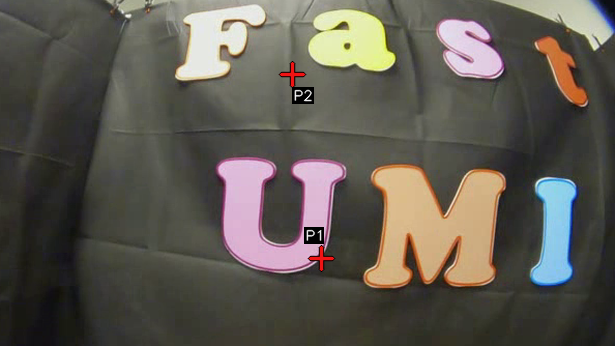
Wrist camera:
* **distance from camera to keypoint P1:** 723 mm
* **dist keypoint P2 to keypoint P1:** 548 mm
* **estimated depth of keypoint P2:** 882 mm
